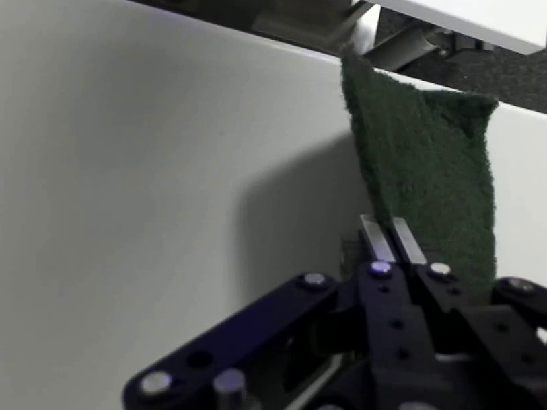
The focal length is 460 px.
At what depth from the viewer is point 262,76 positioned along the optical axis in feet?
0.69

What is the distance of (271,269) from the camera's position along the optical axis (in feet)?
0.69

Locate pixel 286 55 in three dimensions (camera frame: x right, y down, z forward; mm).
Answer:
(6, -69, 212)

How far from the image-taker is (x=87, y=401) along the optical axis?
0.19 m

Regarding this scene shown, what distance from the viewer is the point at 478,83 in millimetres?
1313

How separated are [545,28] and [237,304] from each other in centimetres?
47.1

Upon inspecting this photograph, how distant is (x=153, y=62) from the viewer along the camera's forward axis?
196 mm

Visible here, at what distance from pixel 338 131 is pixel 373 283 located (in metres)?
0.12

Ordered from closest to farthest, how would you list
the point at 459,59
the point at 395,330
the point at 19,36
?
the point at 395,330 < the point at 19,36 < the point at 459,59

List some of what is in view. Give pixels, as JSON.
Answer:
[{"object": "black cloth", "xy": [432, 158]}]

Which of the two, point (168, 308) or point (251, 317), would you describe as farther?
point (168, 308)

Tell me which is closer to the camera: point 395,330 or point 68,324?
point 395,330

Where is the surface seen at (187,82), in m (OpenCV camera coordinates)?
(-0.037, -0.053, 0.200)

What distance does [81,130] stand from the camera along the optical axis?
188 mm

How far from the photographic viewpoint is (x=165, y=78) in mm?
197

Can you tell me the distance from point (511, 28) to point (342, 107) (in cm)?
35.6

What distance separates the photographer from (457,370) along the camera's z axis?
9.1cm

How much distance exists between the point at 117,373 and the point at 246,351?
0.12 m
